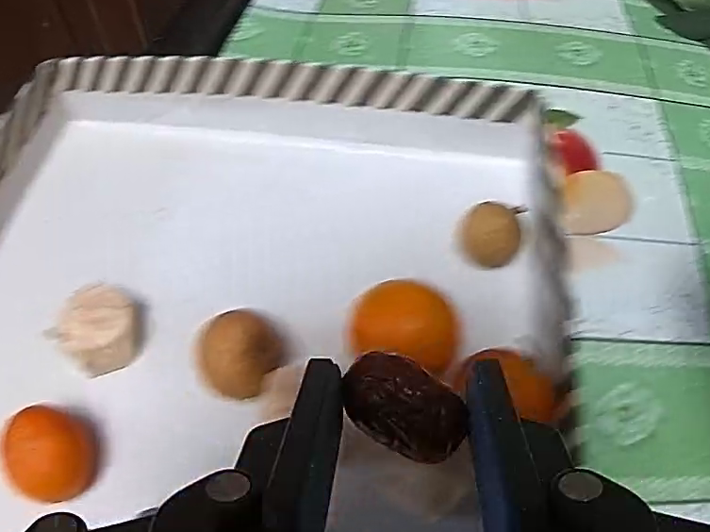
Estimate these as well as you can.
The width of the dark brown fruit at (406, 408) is 1.8 cm.
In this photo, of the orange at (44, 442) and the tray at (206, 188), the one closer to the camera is the orange.
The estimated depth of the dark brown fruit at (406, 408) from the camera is 11.2 cm.
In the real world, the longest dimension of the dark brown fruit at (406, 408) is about 2.8 cm.
